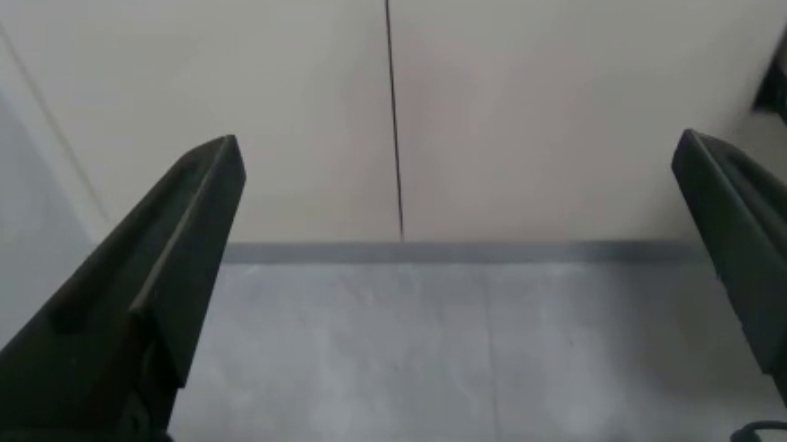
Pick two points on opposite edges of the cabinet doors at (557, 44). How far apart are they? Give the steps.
Physical size ≈ 40.8 cm
Edge pixels: (394, 44), (777, 44)
Size in the image = 777 − 394 = 383 px
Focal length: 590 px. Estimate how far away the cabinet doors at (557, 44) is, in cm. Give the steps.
Distance from the camera = focal length × physical size ÷ size in the image = 590 × 40.8 ÷ 383 = 62.9 cm
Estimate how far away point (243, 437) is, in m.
0.737
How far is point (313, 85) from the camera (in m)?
0.650
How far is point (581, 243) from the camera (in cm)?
91.5
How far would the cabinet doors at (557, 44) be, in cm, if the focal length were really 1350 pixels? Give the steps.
Distance from the camera = focal length × physical size ÷ size in the image = 1350 × 40.8 ÷ 383 = 143.8 cm
